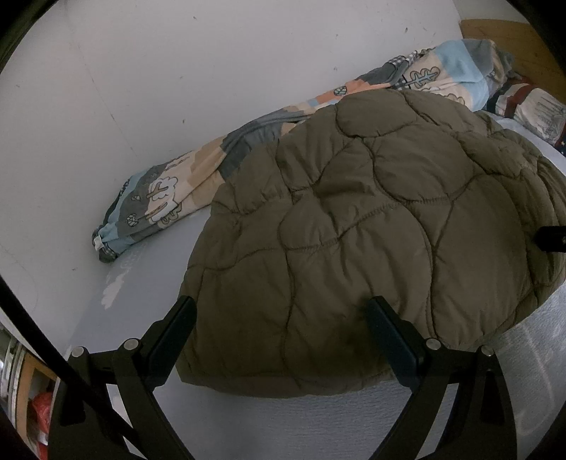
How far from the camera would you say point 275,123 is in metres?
0.493

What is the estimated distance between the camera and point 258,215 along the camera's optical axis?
0.753 feet

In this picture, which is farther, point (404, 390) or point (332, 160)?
point (332, 160)

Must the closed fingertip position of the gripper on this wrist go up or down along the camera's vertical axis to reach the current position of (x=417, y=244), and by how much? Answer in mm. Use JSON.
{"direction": "up", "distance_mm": 30}

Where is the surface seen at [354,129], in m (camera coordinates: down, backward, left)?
(-0.108, -0.192, -0.073)

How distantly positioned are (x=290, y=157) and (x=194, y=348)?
0.706ft

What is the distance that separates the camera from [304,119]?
49.1cm

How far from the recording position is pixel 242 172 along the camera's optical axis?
0.273 metres

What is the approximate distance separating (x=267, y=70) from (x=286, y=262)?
916 mm

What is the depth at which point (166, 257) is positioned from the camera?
1.522 feet

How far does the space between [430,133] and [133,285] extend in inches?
24.59

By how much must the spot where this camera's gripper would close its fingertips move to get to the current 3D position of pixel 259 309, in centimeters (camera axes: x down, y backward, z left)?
(1.8, -1.8, 1.6)

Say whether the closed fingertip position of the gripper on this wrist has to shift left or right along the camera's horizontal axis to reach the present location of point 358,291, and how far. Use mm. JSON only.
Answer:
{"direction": "right", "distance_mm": 45}

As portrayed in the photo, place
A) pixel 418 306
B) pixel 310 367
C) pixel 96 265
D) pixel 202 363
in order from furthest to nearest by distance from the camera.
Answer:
pixel 96 265
pixel 202 363
pixel 310 367
pixel 418 306

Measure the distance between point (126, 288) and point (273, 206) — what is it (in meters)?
0.482

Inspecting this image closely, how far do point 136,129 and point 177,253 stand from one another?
2.850ft

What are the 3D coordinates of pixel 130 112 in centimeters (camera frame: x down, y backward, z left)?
(-62.8, -77.0, 76.9)

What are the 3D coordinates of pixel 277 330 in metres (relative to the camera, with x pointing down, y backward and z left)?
(0.063, -0.135, 0.003)

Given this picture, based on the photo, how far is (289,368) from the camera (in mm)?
123

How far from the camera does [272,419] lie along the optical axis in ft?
0.483

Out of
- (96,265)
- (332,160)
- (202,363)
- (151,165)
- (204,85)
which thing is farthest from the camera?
(151,165)

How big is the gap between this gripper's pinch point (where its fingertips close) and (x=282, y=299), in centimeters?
1.7

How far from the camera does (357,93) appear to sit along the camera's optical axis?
20.9cm

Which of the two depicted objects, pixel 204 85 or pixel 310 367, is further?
pixel 204 85

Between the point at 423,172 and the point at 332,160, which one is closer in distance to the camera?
the point at 423,172

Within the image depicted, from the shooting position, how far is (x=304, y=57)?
2.244 ft

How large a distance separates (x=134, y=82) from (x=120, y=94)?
112 mm
